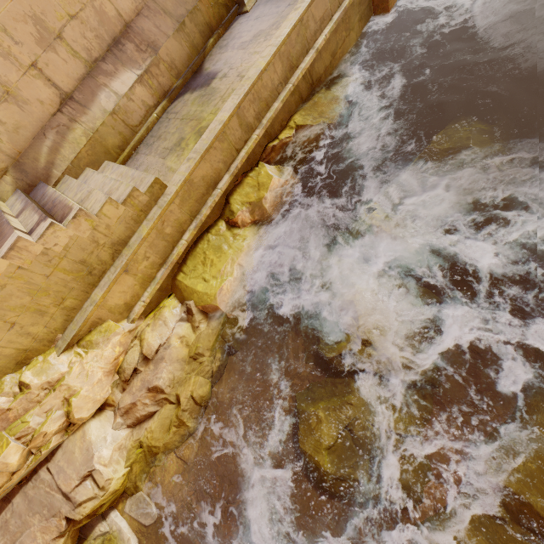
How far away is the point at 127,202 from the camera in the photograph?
4332 millimetres

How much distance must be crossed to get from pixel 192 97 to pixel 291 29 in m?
2.35

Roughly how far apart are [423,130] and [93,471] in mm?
8550

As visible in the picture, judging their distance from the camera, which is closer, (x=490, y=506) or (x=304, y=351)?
(x=490, y=506)

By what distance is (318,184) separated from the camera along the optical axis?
645 cm

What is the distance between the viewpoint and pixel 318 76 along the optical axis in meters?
6.21

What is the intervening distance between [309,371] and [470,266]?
2816 mm

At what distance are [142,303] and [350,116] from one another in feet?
20.9

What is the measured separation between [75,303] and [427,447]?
17.5ft

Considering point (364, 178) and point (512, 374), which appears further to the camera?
point (364, 178)

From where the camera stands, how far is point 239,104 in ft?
16.2

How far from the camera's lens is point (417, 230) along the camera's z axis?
4.35m

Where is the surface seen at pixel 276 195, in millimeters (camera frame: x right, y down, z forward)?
(96, -1565, 5594)

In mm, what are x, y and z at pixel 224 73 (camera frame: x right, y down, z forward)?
(-979, -4119, 5645)

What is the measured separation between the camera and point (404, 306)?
3.96 m

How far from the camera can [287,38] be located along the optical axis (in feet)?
17.1

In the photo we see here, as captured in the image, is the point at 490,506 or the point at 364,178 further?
the point at 364,178

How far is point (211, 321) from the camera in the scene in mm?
5023

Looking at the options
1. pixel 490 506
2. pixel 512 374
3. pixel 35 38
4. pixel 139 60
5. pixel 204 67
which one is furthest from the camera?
pixel 204 67

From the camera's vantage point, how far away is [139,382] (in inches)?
180

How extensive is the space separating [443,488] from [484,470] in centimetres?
49

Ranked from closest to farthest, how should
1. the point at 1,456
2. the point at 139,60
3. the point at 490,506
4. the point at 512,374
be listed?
the point at 490,506 < the point at 512,374 < the point at 1,456 < the point at 139,60

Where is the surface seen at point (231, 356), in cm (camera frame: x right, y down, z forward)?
(-73, 153, 491)
